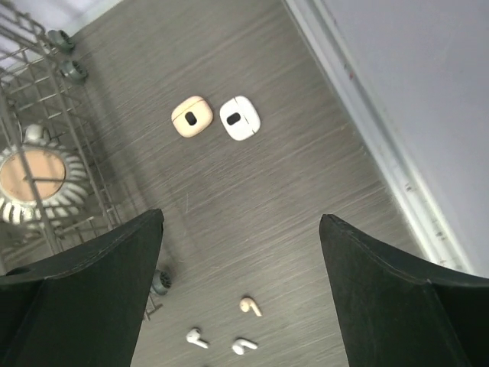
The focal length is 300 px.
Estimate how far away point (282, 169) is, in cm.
38.7
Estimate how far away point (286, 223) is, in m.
0.385
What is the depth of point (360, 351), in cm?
9.6
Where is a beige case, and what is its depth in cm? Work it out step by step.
Position in the image: (194, 105)
Edge pixels: (176, 127), (208, 105)
Size in pixels = √((208 − 176)² + (127 − 105)²) = 39 px
Real size ≈ 5.1 cm
Distance = focal length × real size ÷ size in pixels = 300 × 5.1 ÷ 39 = 39.2 cm
